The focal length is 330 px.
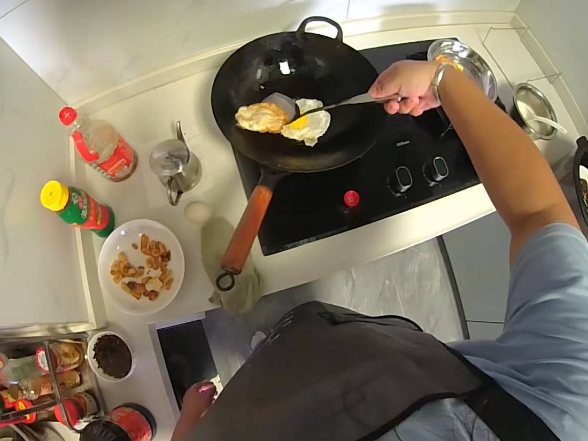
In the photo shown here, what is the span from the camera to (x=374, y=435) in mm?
205

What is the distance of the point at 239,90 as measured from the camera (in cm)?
65.1

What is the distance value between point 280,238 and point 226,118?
1.550 feet

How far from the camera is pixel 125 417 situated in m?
0.51

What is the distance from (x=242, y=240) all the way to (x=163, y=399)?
44.9cm

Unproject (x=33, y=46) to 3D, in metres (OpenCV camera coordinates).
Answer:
(-0.589, -0.413, 0.505)

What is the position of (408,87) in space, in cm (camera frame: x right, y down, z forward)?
(16.7, -18.2, 41.7)

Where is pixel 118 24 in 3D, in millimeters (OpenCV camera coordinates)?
(-378, -447, 569)

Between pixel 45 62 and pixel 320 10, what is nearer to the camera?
pixel 45 62

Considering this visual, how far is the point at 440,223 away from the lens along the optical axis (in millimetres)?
753

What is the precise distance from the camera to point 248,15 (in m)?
0.68

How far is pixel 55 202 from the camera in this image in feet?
1.56

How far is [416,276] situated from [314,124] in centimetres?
108.6

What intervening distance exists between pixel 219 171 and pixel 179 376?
103.5 centimetres

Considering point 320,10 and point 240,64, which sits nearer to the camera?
point 240,64

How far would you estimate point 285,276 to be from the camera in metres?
0.66

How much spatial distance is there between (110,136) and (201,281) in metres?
0.37

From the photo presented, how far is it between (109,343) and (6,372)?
0.29m

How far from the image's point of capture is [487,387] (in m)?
0.20

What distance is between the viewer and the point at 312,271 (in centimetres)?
67.5
